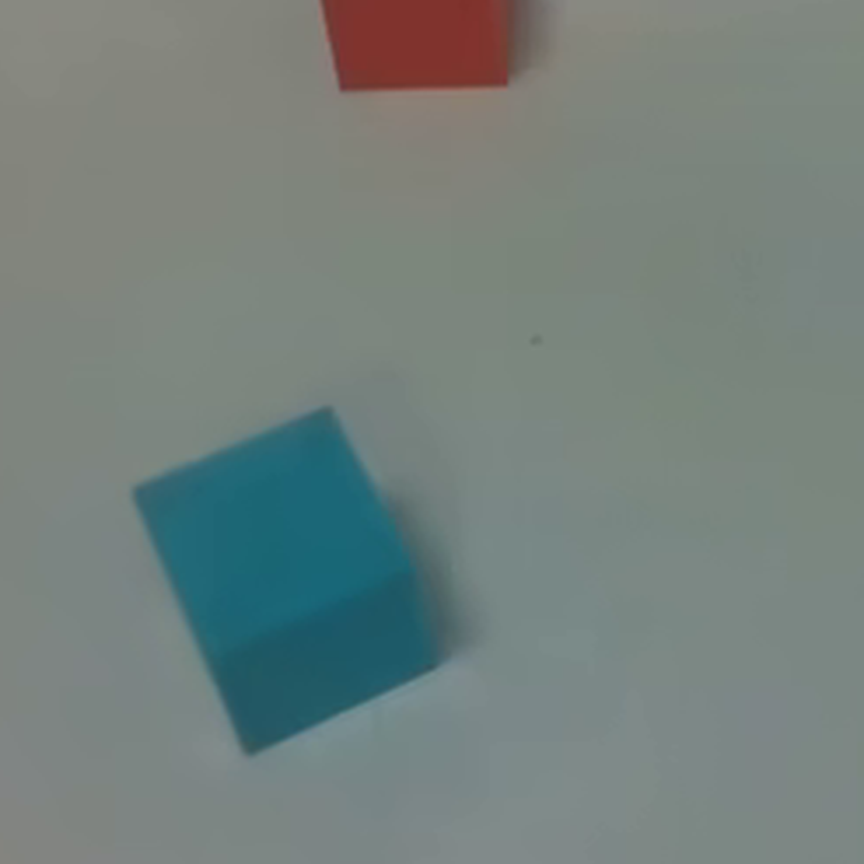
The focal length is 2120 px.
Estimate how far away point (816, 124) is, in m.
0.497
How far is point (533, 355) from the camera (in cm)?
45.6
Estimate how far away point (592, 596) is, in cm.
41.6
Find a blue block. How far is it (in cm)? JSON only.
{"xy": [278, 543], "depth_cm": 38.1}
